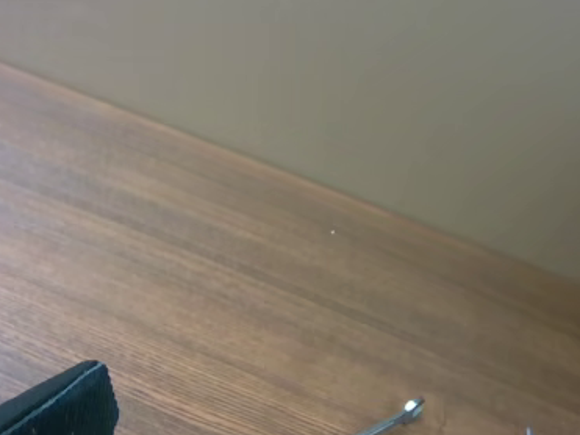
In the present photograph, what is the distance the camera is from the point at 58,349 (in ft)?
1.068

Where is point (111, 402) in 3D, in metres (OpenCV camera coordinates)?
(-0.033, 0.035, 0.102)

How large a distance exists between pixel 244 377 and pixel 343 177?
13.67 inches

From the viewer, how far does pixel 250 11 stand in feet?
1.919

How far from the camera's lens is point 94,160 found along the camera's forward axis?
1.765 feet

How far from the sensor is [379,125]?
59.6 centimetres

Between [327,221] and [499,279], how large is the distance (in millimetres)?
208

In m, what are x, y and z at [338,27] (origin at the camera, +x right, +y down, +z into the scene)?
(0.055, -0.214, 0.564)

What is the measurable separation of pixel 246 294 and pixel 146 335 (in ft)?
0.291

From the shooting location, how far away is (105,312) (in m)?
0.362

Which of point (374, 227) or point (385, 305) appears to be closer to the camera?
point (385, 305)

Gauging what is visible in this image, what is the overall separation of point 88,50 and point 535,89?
54.1 cm

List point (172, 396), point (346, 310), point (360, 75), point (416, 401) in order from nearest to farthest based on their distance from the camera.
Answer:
point (172, 396)
point (416, 401)
point (346, 310)
point (360, 75)

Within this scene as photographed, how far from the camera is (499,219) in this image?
60.2 centimetres

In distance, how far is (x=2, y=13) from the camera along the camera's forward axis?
2.211 ft

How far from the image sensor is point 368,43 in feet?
1.839

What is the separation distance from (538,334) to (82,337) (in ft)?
1.313

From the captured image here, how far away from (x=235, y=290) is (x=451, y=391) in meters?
0.186

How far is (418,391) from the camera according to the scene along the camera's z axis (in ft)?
1.207

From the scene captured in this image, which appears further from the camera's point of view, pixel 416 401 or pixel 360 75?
pixel 360 75

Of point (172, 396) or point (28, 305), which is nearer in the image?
point (172, 396)

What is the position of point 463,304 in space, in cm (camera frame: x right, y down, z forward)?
(17.3, 8.7, 48.9)

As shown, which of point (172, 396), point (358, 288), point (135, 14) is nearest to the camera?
point (172, 396)
